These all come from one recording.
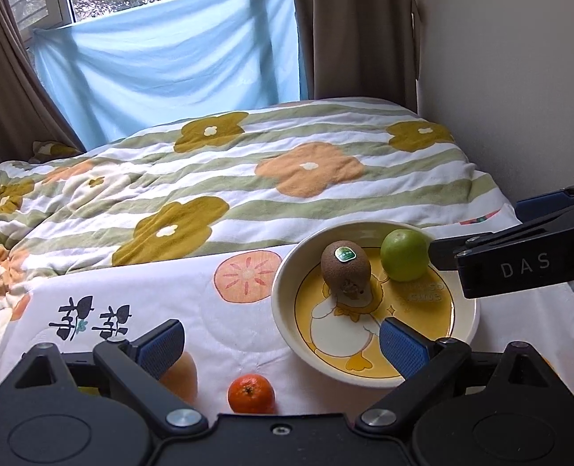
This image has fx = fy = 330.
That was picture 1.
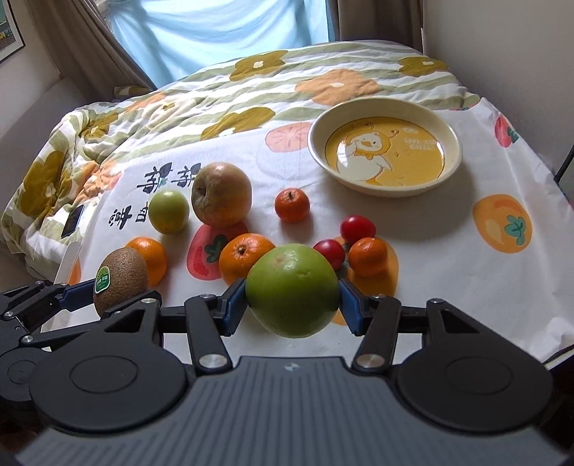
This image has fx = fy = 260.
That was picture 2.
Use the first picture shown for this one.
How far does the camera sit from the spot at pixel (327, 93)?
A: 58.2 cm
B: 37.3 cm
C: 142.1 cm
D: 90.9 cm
C
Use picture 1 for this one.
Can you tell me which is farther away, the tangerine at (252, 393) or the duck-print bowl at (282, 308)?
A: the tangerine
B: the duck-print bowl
B
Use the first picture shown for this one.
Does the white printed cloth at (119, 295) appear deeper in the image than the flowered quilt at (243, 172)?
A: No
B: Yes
A
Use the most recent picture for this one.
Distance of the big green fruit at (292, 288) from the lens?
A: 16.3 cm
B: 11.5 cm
B
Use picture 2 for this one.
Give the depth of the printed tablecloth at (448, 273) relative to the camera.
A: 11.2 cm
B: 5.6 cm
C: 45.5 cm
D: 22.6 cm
D
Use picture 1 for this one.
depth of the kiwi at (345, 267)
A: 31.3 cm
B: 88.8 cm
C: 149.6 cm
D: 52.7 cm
A
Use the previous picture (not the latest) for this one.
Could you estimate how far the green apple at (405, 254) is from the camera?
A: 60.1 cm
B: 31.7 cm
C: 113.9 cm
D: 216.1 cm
B
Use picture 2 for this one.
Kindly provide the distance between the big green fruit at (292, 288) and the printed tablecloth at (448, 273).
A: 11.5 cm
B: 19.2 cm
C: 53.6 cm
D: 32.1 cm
B
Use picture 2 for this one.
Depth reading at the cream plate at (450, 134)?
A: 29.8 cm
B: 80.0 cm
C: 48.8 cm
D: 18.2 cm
A
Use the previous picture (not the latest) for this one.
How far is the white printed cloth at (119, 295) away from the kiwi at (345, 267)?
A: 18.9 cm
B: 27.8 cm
B
